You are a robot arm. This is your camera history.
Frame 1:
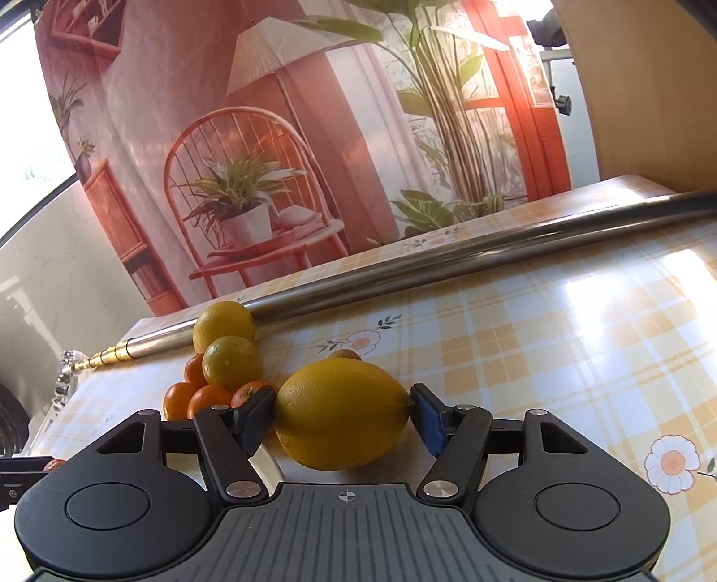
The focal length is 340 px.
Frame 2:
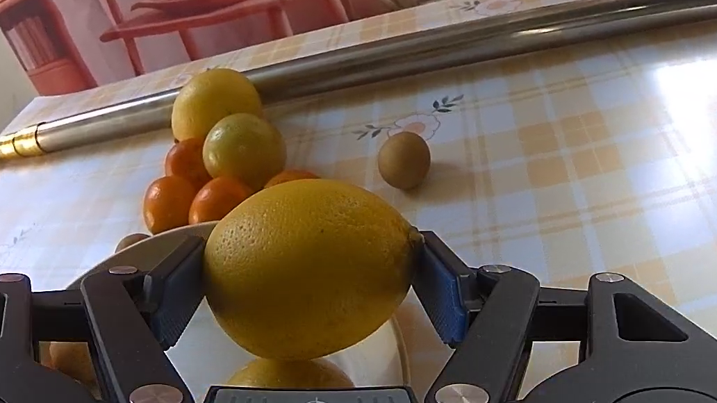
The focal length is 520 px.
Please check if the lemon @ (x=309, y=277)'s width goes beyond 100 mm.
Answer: No.
